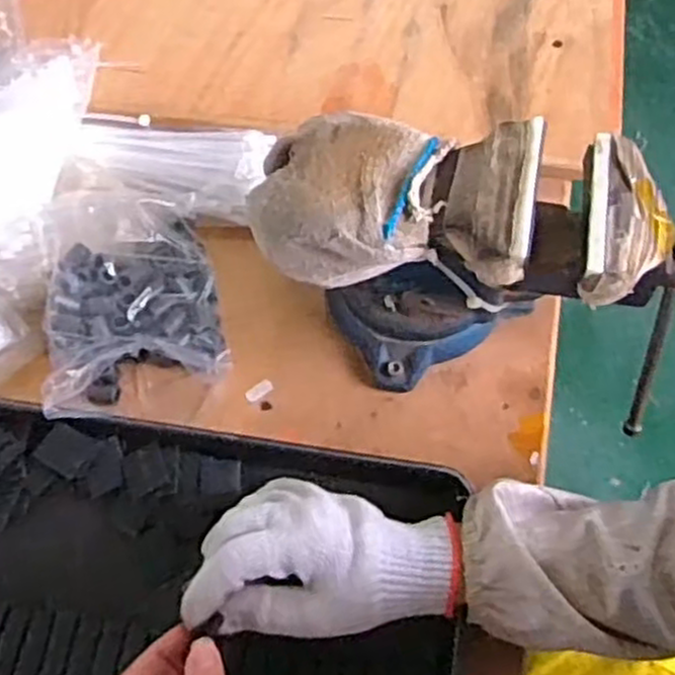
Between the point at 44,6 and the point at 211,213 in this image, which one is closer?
the point at 211,213

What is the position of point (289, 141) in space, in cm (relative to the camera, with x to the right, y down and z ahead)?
(-3.0, -13.3, 51.3)

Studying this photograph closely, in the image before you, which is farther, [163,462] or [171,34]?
[171,34]

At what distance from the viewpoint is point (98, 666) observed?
50.8 centimetres

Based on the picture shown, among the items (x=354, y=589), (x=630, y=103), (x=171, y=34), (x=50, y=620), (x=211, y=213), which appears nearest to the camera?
(x=354, y=589)

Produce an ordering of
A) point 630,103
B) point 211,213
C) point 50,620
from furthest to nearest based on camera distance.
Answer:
point 630,103, point 211,213, point 50,620

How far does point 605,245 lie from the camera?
0.422 meters

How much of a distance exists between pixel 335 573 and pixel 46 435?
24.1 cm

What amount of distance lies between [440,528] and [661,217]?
0.233 metres

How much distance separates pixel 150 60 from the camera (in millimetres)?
676

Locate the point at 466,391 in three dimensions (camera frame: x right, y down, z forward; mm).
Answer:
(96, 38, 558)

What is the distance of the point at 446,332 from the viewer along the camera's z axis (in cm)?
54.3

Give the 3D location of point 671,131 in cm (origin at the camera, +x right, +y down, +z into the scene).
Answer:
(67.2, -41.4, 143.3)

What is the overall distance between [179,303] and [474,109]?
0.954ft

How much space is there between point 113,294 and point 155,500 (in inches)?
5.93

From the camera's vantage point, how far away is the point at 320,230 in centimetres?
46.5

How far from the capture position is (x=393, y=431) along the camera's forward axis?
0.552 m

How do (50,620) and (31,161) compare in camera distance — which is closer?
(50,620)

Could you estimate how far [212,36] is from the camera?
685mm

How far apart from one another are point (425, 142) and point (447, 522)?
0.786 feet

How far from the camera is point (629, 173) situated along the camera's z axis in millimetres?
444

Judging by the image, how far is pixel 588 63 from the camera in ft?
2.110

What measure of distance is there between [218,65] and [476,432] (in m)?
0.390
